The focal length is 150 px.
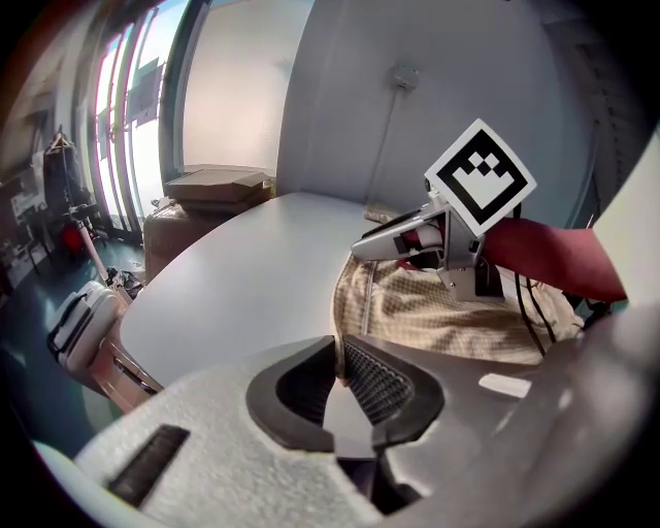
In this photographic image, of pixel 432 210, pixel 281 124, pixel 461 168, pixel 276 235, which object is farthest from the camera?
pixel 281 124

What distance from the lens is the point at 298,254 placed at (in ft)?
0.725

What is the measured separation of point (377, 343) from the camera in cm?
9.1

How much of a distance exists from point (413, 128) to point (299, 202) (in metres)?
0.489

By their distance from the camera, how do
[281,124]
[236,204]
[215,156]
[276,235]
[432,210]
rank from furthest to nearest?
1. [215,156]
2. [281,124]
3. [236,204]
4. [276,235]
5. [432,210]

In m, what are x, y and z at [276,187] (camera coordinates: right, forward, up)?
(-0.217, 0.536, 0.283)

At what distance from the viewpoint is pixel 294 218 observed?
1.084ft

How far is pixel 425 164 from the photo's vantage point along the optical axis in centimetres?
48.9

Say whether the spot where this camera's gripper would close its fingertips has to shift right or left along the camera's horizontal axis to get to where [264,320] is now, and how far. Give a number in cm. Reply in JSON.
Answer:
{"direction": "left", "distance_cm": 7.1}

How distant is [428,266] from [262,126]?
999 mm

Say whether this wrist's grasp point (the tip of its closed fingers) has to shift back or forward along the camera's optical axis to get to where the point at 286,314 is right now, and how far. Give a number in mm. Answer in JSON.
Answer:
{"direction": "forward", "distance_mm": 29}

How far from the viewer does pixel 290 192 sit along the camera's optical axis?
55.3 cm

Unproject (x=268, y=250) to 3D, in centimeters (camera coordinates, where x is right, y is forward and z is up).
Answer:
(-9.5, 21.6, 1.7)

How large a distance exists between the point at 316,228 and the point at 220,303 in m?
0.219

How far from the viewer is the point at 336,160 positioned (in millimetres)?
500

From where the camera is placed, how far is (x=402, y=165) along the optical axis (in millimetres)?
500

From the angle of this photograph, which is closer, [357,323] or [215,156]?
[357,323]

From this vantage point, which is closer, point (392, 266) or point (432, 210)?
point (432, 210)

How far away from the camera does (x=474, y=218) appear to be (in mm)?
91

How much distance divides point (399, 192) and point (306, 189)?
0.361 meters

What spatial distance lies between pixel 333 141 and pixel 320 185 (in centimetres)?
16.3

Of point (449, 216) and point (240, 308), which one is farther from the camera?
point (240, 308)

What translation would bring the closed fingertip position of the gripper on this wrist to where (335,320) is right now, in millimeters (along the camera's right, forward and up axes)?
(-7, 25, 1)

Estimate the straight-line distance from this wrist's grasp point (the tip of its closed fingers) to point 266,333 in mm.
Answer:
66

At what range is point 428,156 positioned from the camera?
470 mm

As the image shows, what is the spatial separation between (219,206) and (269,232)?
22.9 centimetres

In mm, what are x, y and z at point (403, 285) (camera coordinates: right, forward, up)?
(88, 187, -30)
